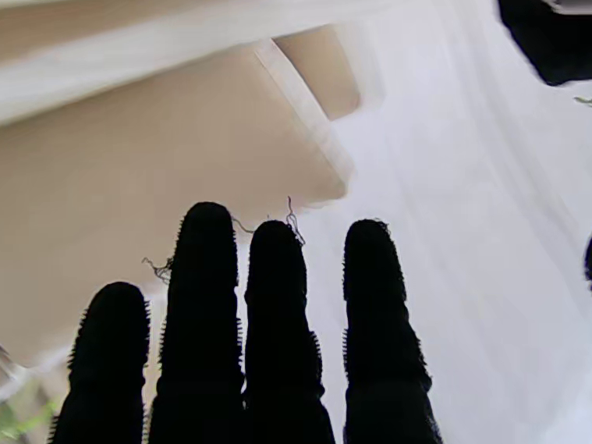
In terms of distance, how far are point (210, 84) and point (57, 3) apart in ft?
0.53

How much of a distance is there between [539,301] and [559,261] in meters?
0.08

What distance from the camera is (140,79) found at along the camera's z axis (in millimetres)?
440

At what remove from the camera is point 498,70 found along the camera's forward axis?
0.66 metres

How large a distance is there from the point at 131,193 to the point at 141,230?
0.04 m

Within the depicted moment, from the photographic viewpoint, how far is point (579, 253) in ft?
2.20

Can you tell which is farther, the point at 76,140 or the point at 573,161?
the point at 573,161

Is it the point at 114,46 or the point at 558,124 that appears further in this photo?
the point at 558,124

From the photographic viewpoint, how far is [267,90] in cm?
49.2

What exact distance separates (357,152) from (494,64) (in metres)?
0.30

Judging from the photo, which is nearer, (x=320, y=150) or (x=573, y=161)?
(x=320, y=150)

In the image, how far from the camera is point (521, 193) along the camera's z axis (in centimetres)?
65.2

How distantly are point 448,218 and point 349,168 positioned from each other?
18.2 centimetres

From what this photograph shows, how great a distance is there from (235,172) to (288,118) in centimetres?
9.5

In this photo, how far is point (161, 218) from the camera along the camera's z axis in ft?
1.43

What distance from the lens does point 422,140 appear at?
610 mm

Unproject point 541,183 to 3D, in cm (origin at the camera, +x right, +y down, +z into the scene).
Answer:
(39.4, -6.2, 66.4)

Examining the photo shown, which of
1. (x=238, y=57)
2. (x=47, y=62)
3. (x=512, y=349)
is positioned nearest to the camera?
(x=47, y=62)

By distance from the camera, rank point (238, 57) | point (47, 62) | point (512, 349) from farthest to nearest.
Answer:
1. point (512, 349)
2. point (238, 57)
3. point (47, 62)

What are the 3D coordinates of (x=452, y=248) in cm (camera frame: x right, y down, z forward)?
(22.5, 3.7, 60.6)

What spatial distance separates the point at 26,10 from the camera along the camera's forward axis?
0.40 meters

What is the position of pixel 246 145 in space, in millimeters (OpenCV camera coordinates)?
(-56, -87, 480)

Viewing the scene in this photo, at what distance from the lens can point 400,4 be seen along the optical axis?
1.962 ft
